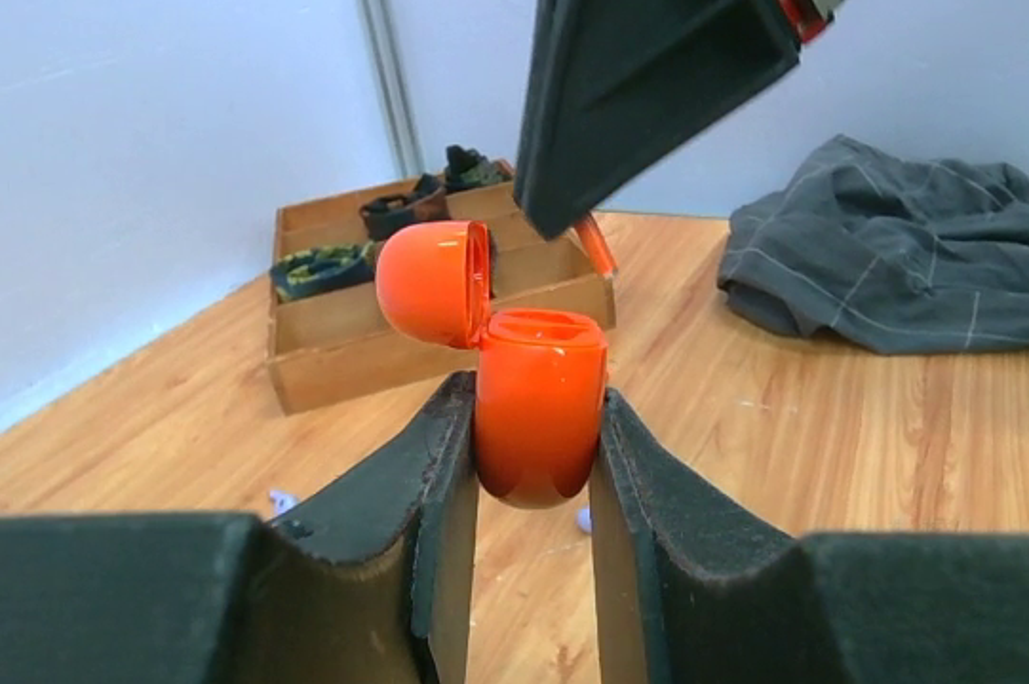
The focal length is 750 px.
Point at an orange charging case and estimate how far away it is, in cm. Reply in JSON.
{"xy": [543, 358], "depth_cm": 10.9}
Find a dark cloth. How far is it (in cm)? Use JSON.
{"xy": [912, 257], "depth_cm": 53.5}
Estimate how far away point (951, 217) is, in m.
0.607
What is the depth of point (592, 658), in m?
0.337
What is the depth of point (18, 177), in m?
0.601
